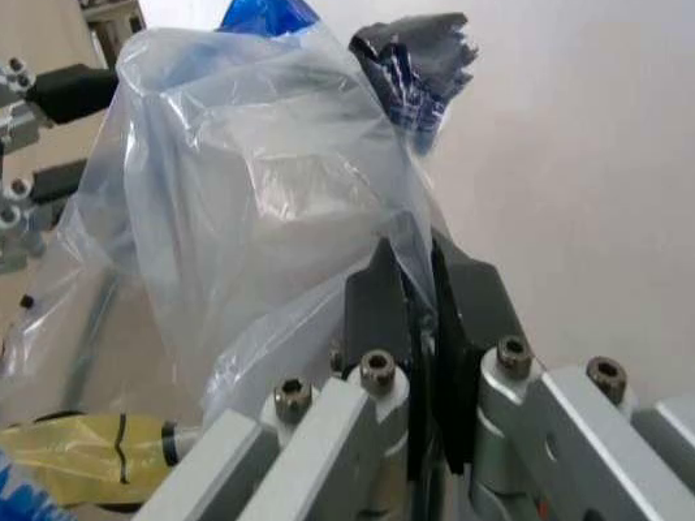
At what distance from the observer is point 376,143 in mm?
132

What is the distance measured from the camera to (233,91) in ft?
0.498

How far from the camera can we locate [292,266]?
0.134 m

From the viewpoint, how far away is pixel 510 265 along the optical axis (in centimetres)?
48.9

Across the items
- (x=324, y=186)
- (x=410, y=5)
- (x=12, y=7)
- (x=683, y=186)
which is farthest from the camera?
(x=12, y=7)

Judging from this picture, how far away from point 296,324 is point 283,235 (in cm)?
2.1

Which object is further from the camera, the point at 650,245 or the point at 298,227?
the point at 650,245

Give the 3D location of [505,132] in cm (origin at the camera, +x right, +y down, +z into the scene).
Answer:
(16.5, -10.1, 43.6)

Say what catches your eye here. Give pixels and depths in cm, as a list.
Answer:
- garbage bag [254, 185]: 13.7 cm

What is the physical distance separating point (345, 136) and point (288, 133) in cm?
1.9

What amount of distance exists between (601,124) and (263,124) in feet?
1.155

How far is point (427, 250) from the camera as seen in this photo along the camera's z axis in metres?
0.123

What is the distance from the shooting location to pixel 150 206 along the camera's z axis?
15.8 centimetres

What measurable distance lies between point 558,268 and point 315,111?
0.395 meters

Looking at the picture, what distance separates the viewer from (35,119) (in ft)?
0.894

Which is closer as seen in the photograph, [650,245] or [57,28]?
[650,245]

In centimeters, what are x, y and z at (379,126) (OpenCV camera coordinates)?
(1.0, -3.2, 13.5)

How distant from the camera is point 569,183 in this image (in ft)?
1.350
